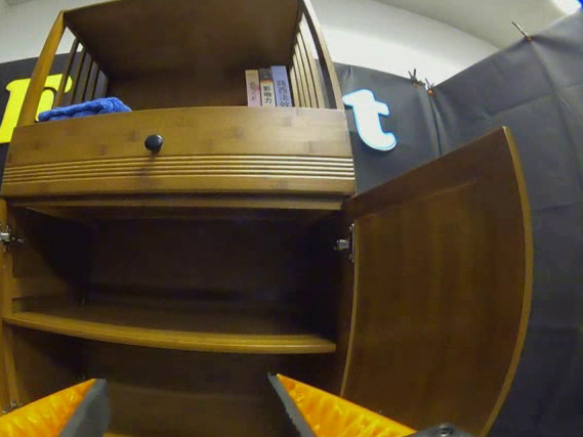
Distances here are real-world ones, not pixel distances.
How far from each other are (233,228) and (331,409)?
70.8 cm

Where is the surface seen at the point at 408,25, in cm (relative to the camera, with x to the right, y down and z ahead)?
(81.8, -126.6, 156.7)

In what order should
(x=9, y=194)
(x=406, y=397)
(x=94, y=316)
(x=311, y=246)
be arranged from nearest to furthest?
(x=406, y=397) < (x=9, y=194) < (x=94, y=316) < (x=311, y=246)

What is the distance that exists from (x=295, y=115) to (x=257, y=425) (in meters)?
0.73

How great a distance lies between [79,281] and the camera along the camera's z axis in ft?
2.11

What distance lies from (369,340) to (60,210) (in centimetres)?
53.2

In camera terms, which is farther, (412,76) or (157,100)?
(412,76)

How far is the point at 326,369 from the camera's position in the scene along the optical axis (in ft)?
1.57

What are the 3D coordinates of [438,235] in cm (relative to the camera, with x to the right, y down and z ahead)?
(13.6, 1.5, 27.9)

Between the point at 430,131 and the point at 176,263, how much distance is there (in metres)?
1.11

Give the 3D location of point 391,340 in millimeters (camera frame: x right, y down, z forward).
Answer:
(119, 144, 330)

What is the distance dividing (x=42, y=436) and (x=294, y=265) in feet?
2.45

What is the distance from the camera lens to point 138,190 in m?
0.42

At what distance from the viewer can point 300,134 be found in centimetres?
47.2

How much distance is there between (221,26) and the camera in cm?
69.6

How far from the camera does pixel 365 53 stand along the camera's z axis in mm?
1344

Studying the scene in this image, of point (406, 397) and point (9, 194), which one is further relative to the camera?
point (9, 194)

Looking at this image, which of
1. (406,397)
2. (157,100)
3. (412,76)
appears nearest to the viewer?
(406,397)

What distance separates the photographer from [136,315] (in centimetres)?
56.0

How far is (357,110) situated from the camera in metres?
1.15

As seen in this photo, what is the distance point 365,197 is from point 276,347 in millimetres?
261

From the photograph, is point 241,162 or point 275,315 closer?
point 241,162

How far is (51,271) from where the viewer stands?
20.44 inches
